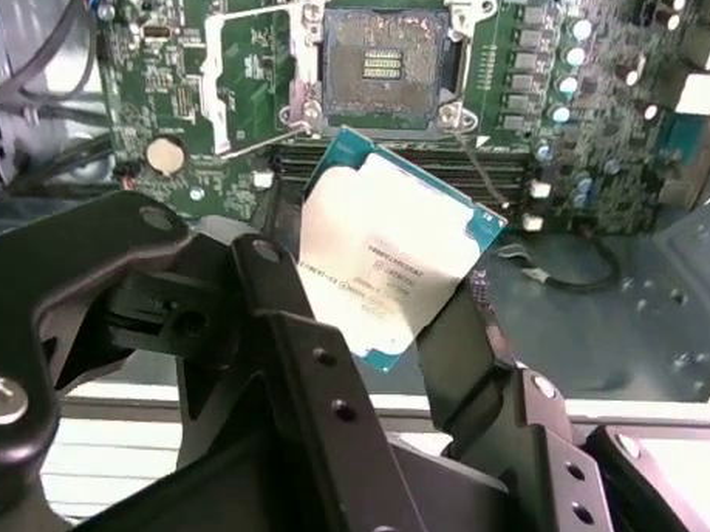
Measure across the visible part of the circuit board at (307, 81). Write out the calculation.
True span ≈ 28.2 cm
Edge pixels: (104, 81), (664, 81)
Span in the image = 664 − 104 = 560 px
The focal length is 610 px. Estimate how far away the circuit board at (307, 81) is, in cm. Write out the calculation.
Depth = focal length × true span ÷ span in the image = 610 × 28.2 ÷ 560 = 30.7 cm
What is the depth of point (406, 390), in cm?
23.2
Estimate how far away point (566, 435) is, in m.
0.109
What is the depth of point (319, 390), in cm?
7.9
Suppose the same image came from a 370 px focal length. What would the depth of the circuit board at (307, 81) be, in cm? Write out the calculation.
Depth = focal length × true span ÷ span in the image = 370 × 28.2 ÷ 560 = 18.6 cm
